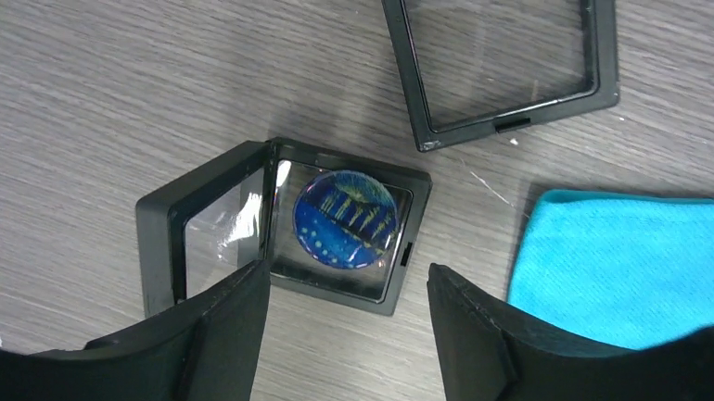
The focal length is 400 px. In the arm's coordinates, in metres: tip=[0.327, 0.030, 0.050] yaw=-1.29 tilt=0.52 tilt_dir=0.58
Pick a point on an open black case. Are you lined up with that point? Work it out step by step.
Open black case: at (159, 260)
Spot straight below the gripper: (353, 253)
Offset right in the image: about -0.042 m
Offset up in the image: about 0.024 m
Image right, in the arm's axes = (cos(yaw), sin(yaw)) = (cos(-1.29), sin(-1.29)) = (0.277, -0.961)
Image up, in the arm's axes = (-sin(yaw), cos(yaw)) = (0.961, 0.277)
Move = offset right * image right + offset up * image up = -0.042 * (0.277, -0.961) + 0.024 * (0.961, 0.277) = (0.011, 0.047) m
New position = tip + move = (0.327, 0.030) + (0.011, 0.047) = (0.338, 0.077) m
Length of the move = sqrt(0.011^2 + 0.047^2) = 0.048 m
Lined up (within 0.02 m)? 0.048 >= 0.02, so no
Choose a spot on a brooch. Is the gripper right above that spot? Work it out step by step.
Brooch: at (346, 219)
Spot straight below the gripper: (353, 253)
Offset right in the image: about -0.003 m
Offset up in the image: about 0.013 m
Image right, in the arm's axes = (cos(yaw), sin(yaw)) = (cos(-1.29), sin(-1.29)) = (0.277, -0.961)
Image up, in the arm's axes = (-sin(yaw), cos(yaw)) = (0.961, 0.277)
Move = offset right * image right + offset up * image up = -0.003 * (0.277, -0.961) + 0.013 * (0.961, 0.277) = (0.012, 0.006) m
New position = tip + move = (0.327, 0.030) + (0.012, 0.006) = (0.339, 0.036) m
Length of the move = sqrt(0.012^2 + 0.006^2) = 0.013 m
Lined up (within 0.02 m)? 0.013 < 0.02, so yes
